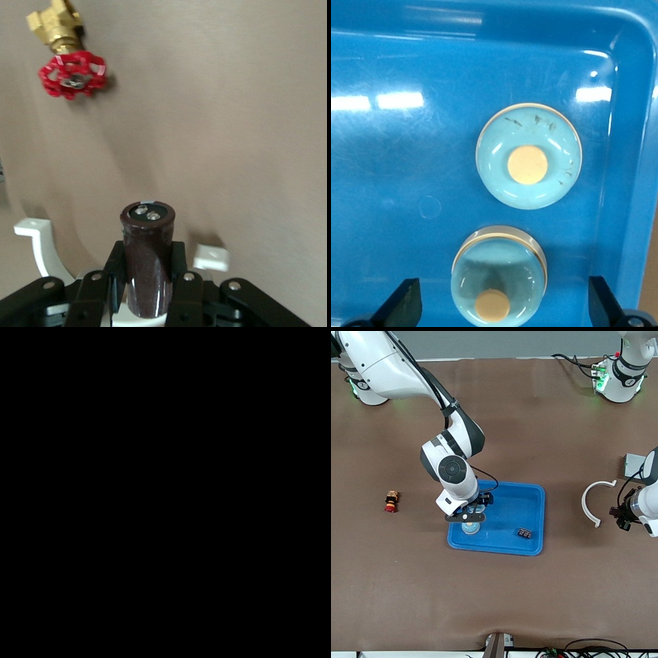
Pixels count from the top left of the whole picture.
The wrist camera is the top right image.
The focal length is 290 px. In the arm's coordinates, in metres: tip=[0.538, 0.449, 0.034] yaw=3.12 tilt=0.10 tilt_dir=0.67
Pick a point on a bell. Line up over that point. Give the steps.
Bell: pixel (499, 286)
Where the gripper would land: (504, 282)
Gap right in the image ≈ -0.003 m
Gap up in the image ≈ -0.001 m
Image right, in the arm's axes = (cos(yaw), sin(yaw)) = (cos(3.12), sin(3.12)) = (-1.000, 0.022)
Image up, in the arm's axes = (-sin(yaw), cos(yaw)) = (-0.022, -1.000)
Move = gap right × image right + gap up × image up = -0.003 × (-1.000, 0.022) + (-0.001) × (-0.022, -1.000) = (0.003, 0.001) m
Goal = tip + move = (0.538, 0.449) + (0.003, 0.001) = (0.541, 0.450) m
Distance to move = √(0.003² + 0.001²) = 0.003 m
Lined up before moving (within 0.02 m)? 0.003 < 0.02, so yes
